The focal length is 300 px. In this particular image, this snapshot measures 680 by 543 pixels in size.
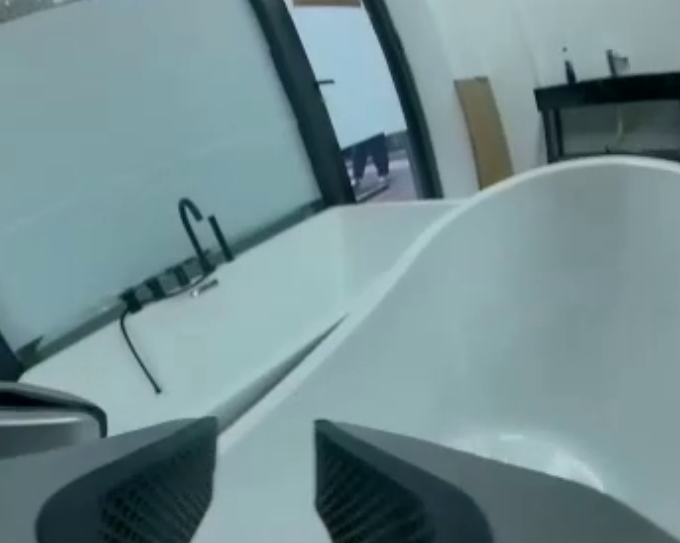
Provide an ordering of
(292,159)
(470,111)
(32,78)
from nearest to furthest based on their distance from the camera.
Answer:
(32,78)
(292,159)
(470,111)

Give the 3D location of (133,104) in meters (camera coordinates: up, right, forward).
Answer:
(0.681, -0.784, 0.906)

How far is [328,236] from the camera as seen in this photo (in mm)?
1399

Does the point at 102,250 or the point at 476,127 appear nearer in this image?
the point at 102,250

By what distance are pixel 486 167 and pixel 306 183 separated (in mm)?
1348

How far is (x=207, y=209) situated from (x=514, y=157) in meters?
2.414

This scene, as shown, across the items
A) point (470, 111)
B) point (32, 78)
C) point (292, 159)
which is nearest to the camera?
point (32, 78)

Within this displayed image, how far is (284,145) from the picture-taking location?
141.0 cm

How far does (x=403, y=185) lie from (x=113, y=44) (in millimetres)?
1830

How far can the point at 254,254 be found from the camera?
119.2 cm

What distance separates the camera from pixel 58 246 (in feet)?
2.589

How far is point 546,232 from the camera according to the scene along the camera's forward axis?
641 mm

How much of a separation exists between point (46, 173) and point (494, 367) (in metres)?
1.526

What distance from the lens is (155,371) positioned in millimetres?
947

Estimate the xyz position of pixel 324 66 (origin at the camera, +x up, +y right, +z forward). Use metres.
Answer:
(1.133, -0.042, 1.478)

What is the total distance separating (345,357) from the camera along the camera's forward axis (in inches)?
18.78

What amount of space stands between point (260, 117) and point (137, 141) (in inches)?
23.29

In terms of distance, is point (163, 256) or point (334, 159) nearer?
point (163, 256)

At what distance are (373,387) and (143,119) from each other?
1.235 m

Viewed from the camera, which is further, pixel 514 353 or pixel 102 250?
pixel 102 250

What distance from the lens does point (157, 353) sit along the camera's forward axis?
0.959 m

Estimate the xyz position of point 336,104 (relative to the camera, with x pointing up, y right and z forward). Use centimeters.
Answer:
(93.4, 0.8, 156.3)

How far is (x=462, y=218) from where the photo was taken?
2.249 ft
